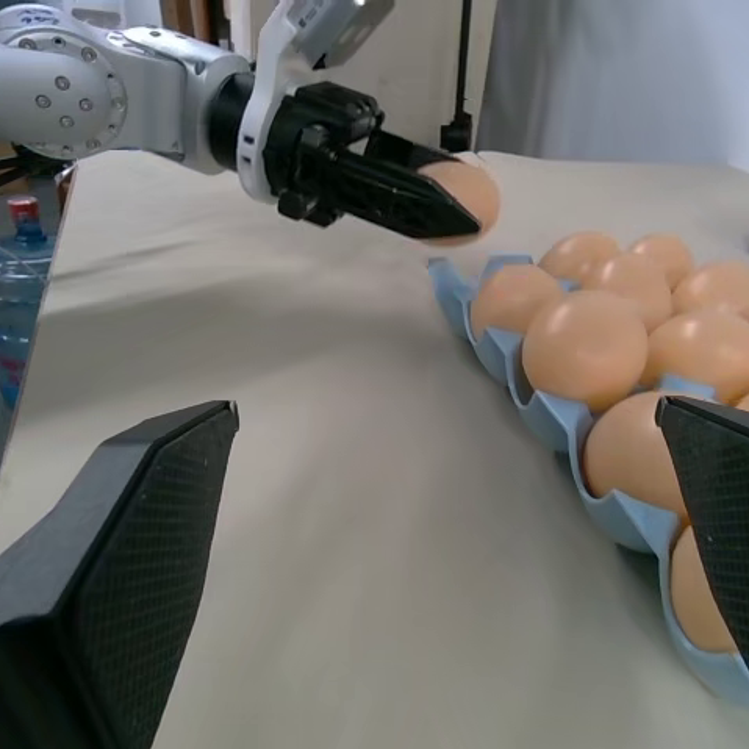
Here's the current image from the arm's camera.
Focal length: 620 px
A grasp on the egg located at column 587, row 340 requires a jaw opening of about 4.0 cm.
